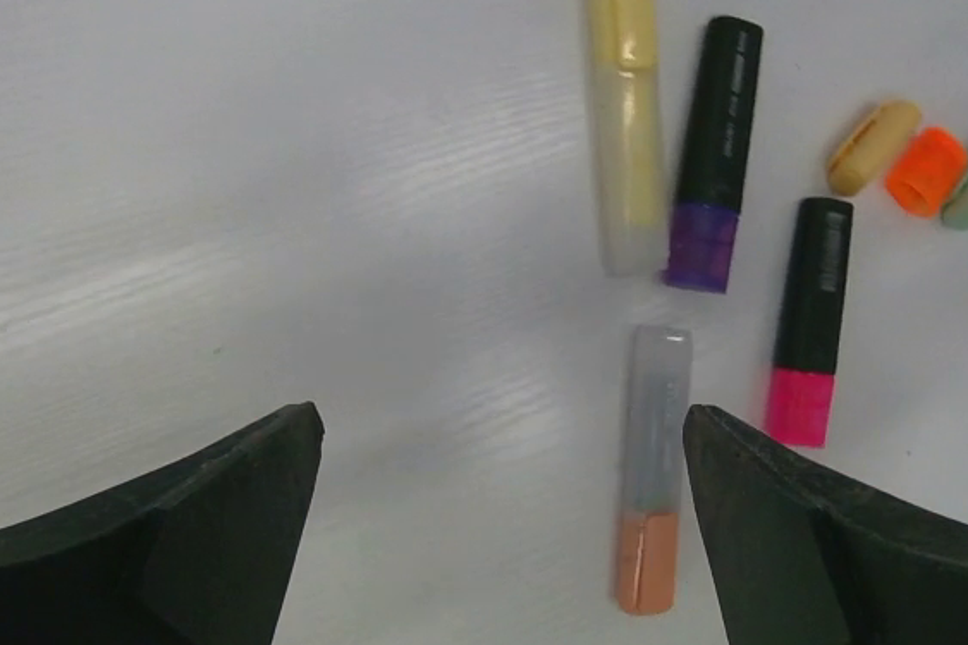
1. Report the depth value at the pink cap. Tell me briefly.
The distance between the lens and the pink cap is 279 millimeters.
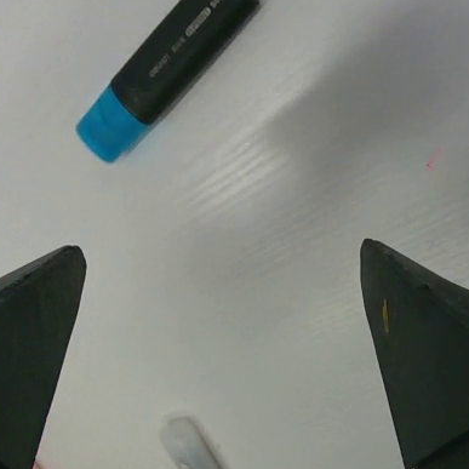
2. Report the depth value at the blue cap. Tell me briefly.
The distance between the lens and the blue cap is 221 millimeters.
